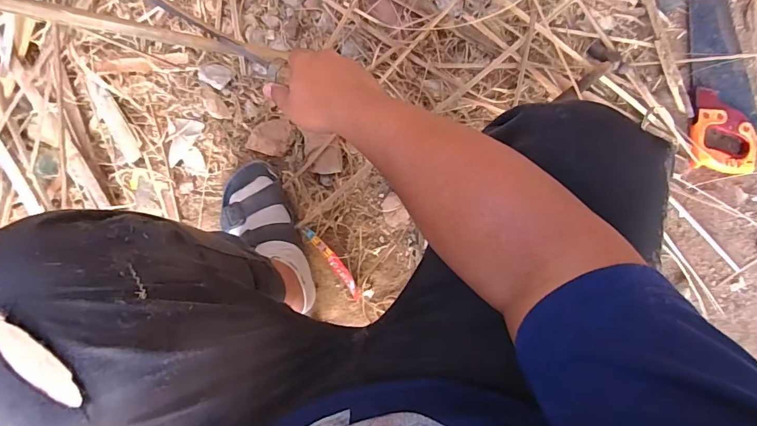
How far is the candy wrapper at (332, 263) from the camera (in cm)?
72.8
